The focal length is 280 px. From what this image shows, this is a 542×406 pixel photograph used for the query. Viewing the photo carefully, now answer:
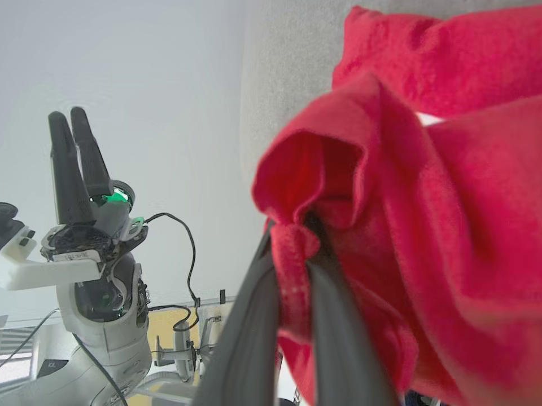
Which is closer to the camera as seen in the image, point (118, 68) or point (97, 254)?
point (97, 254)

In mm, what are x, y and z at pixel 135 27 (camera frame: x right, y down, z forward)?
(-270, -349, 555)

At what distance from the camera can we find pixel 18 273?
21.2cm

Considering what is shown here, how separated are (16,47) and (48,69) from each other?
0.063 metres

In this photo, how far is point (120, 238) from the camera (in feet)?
0.870

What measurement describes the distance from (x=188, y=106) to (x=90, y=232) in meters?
0.474

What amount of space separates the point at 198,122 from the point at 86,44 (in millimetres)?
253

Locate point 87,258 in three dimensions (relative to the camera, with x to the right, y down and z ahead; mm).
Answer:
(-142, 43, 222)

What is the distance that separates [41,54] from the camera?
548 millimetres

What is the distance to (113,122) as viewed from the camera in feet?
2.053

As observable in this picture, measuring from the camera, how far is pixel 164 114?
63.4 cm

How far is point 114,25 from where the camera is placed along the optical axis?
54.7cm

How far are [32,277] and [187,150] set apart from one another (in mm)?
488

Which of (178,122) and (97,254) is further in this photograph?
(178,122)

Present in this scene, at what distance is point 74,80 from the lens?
1.901ft

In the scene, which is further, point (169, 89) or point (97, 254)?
point (169, 89)

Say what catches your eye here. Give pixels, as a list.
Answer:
- red garment [496, 226]

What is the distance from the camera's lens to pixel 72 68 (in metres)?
0.567
